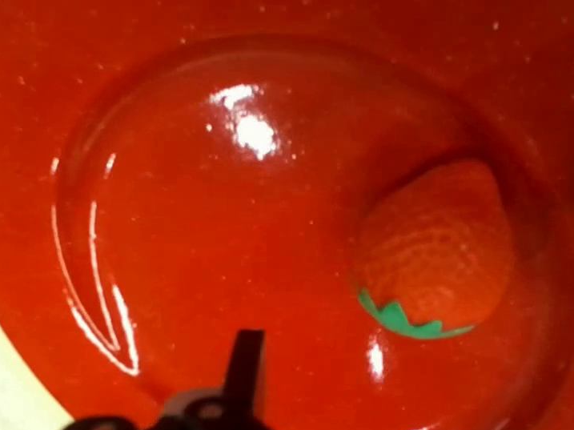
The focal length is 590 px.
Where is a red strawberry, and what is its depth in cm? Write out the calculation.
Pixel: (438, 249)
Edge pixels: (416, 177), (451, 336)
Size in pixels = √((451 - 416)² + (336 - 177)²) = 163 px
Real size ≈ 4.7 cm
Distance = focal length · real size / size in pixels = 590 · 4.7 / 163 = 17.0 cm
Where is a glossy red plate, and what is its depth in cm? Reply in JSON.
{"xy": [190, 240], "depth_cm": 22.0}
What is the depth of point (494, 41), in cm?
14.1
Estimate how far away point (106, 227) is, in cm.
22.4
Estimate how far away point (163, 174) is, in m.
0.202
